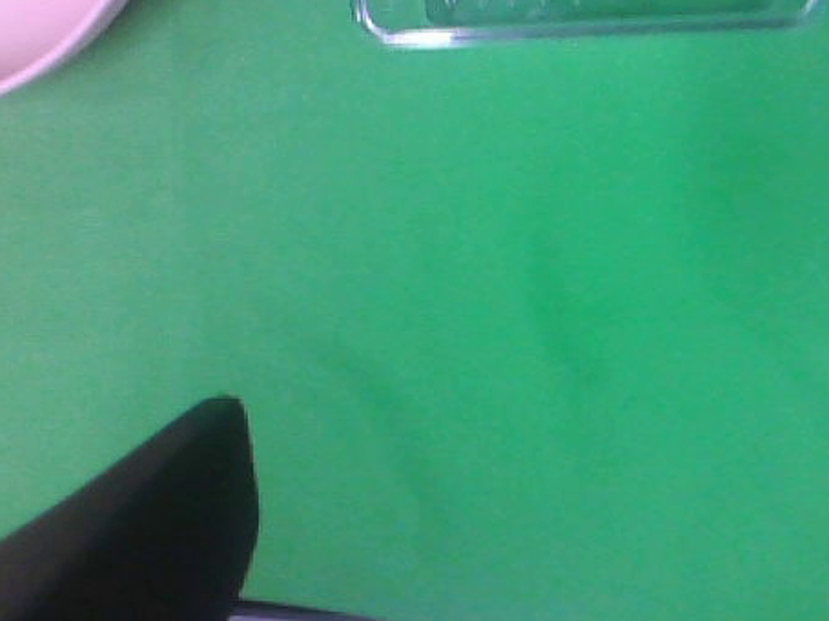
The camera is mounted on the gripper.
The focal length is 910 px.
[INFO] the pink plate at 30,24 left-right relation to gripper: Left.
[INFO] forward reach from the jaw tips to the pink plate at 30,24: 22.8cm.
